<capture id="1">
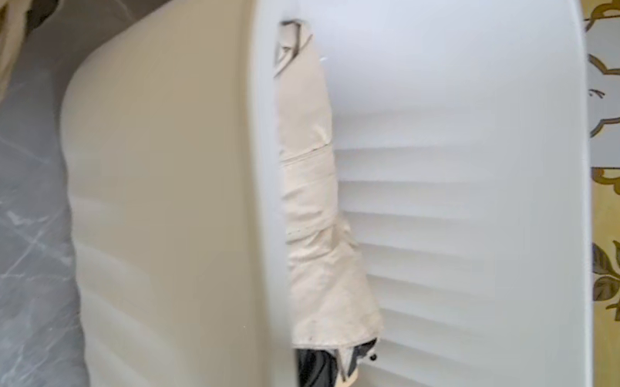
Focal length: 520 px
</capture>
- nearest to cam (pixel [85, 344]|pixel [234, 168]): pixel [234, 168]
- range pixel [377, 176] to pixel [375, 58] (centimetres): 5.5
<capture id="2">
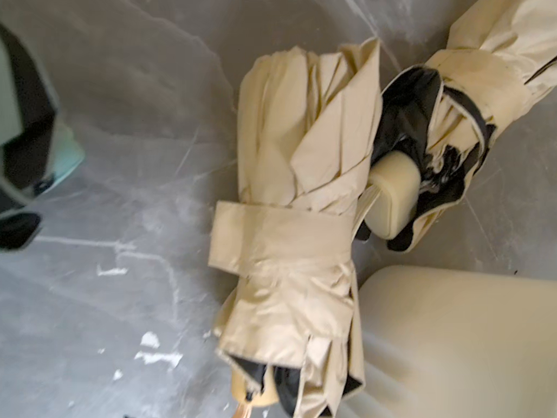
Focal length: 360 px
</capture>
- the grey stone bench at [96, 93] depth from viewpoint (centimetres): 17.5
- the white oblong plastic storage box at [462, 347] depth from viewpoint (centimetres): 16.3
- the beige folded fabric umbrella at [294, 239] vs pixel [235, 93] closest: beige folded fabric umbrella at [294, 239]
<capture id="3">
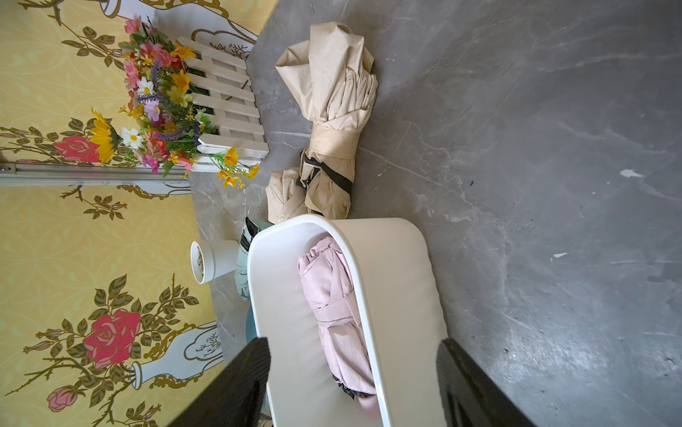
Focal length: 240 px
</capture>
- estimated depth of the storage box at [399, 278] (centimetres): 19.9
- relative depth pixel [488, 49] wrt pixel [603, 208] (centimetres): 4.1
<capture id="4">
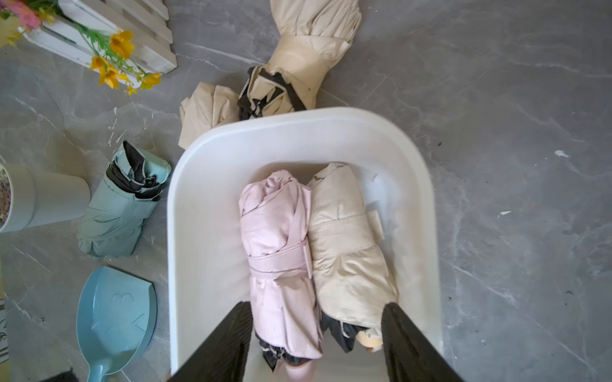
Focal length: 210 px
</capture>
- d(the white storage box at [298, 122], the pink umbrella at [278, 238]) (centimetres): 9.7
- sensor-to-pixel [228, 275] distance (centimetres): 18.2
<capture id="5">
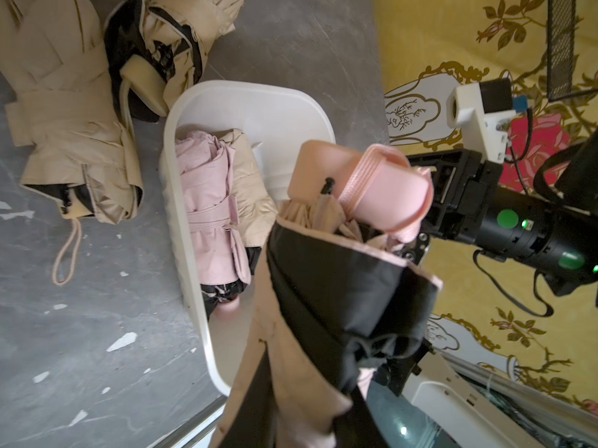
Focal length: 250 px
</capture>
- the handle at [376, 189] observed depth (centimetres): 8.5
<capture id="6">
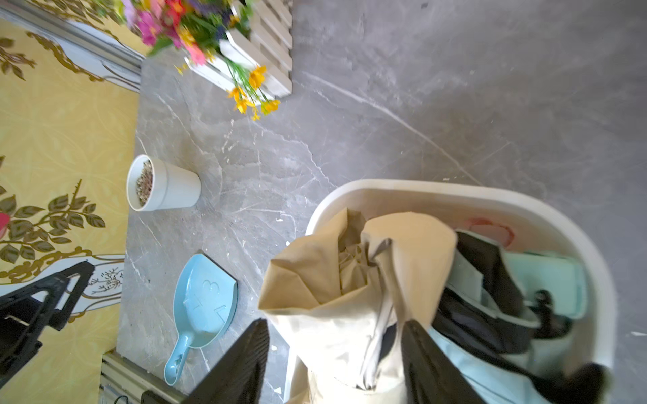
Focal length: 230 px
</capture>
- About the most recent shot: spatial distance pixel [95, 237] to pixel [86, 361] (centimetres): 27.3
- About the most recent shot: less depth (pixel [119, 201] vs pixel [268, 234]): pixel [268, 234]
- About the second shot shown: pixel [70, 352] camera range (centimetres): 17.0
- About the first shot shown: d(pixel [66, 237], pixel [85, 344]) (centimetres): 4.0
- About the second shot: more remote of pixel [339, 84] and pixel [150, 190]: pixel [150, 190]
